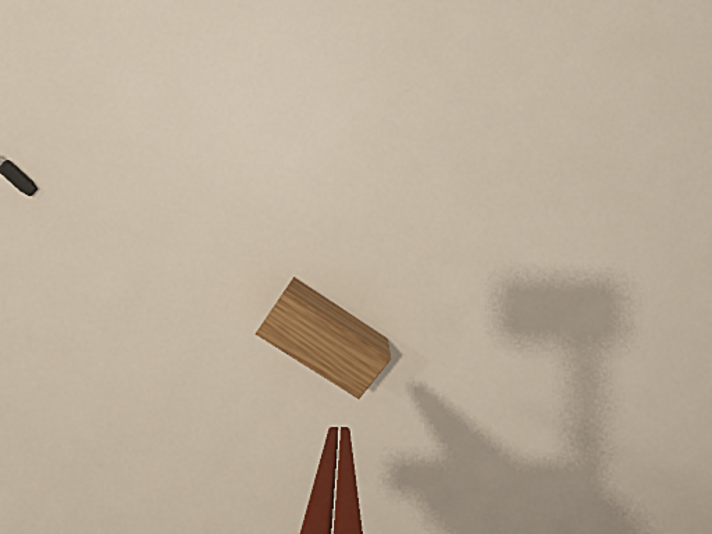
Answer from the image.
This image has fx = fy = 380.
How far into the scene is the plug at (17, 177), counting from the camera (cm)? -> About 26.8 centimetres.
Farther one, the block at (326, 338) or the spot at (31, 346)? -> The spot at (31, 346) is further.
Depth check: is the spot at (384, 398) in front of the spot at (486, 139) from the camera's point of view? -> no
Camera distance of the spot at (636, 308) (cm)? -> The camera is 28.8 centimetres from the spot at (636, 308).
